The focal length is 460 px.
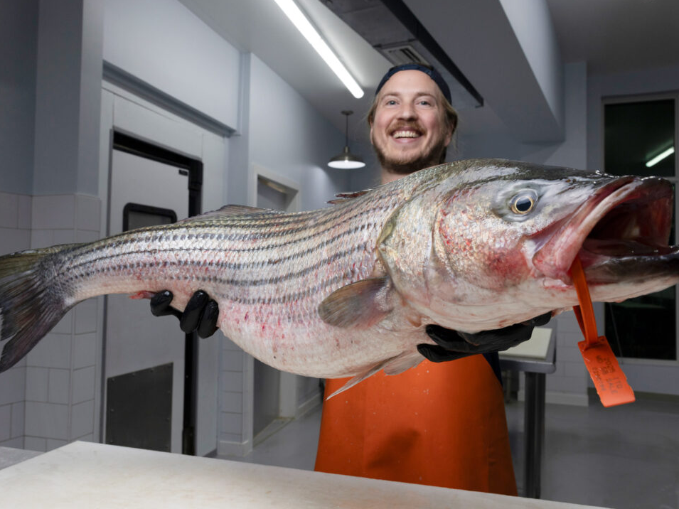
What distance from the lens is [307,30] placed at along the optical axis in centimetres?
357

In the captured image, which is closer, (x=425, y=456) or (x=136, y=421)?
(x=425, y=456)

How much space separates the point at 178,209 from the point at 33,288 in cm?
265

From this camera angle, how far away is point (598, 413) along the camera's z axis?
17.8 feet

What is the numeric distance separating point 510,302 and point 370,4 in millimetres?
2751

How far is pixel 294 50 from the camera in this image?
4609 millimetres

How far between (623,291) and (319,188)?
602 cm

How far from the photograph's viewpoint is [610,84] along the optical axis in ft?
20.5

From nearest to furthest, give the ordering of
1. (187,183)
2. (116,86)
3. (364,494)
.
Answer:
(364,494) → (116,86) → (187,183)

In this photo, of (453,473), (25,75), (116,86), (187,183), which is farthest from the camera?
(187,183)

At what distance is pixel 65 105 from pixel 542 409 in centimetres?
310

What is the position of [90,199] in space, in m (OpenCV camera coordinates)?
(-1.38, -0.31, 2.59)

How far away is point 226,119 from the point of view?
4.27m

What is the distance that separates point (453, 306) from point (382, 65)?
4.68 m

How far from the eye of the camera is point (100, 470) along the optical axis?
1.20 m

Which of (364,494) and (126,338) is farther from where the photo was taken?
(126,338)

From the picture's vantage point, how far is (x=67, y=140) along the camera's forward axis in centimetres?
251

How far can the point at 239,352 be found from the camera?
430 centimetres

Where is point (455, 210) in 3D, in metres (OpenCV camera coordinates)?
(0.18, -0.07, 0.73)

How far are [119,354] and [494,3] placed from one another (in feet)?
10.9

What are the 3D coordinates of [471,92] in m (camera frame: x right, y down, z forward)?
(1.32, -1.62, 4.63)

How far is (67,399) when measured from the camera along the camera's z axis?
248cm

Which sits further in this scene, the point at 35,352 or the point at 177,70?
the point at 177,70
